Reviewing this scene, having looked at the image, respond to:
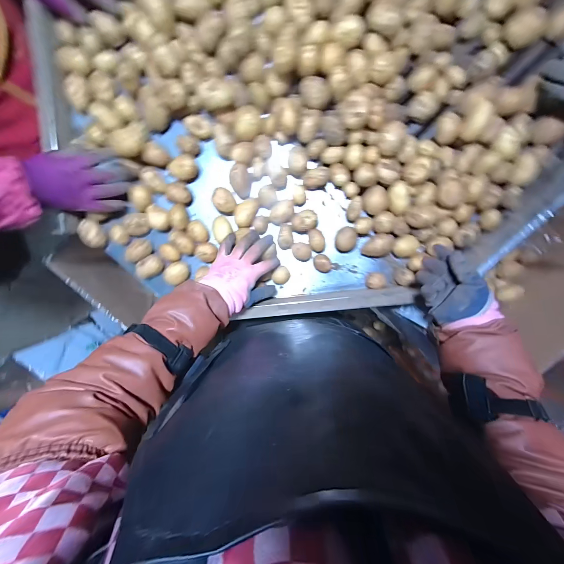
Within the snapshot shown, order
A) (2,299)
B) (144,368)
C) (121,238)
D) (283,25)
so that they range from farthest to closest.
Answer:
1. (2,299)
2. (121,238)
3. (283,25)
4. (144,368)

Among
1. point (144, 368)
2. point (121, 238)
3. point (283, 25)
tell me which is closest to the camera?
point (144, 368)

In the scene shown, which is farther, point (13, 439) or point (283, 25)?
point (283, 25)

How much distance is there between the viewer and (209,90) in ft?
1.406

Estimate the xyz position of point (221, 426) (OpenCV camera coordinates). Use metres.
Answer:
(-0.042, 0.100, 0.174)

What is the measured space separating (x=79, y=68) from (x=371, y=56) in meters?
0.526

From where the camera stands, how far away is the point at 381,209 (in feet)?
1.585

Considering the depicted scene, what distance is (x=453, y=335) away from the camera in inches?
14.51

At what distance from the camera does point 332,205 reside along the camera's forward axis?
51.2 cm

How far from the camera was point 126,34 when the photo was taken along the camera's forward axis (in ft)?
1.501

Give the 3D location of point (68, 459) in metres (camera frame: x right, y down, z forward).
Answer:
(-0.173, 0.144, 0.204)

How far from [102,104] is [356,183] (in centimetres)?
49.5

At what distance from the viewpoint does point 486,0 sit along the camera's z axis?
43.5cm

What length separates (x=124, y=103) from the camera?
1.519 feet

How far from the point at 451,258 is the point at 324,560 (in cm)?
41.5

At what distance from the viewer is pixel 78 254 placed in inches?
28.08

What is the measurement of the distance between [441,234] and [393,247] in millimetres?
94

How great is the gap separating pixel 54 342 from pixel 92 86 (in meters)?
0.792

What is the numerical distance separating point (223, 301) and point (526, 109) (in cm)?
64.0

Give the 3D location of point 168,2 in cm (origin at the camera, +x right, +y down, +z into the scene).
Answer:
(-18.4, -45.5, 40.8)

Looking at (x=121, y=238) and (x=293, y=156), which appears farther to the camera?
(x=121, y=238)

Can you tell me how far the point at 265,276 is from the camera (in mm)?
520

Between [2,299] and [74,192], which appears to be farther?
[2,299]
